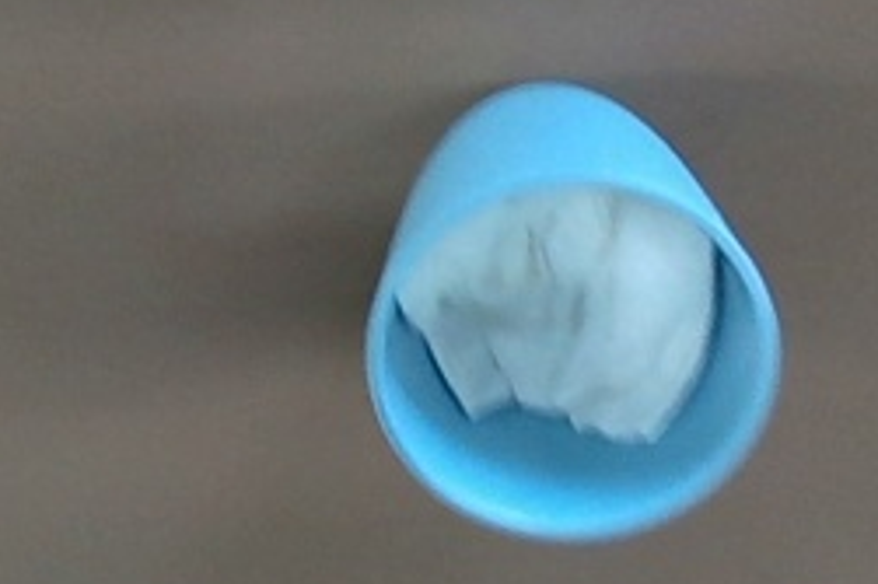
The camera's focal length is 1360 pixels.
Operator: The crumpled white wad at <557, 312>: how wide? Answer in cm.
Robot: around 6.8 centimeters
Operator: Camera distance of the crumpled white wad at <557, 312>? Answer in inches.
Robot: around 11.7 inches
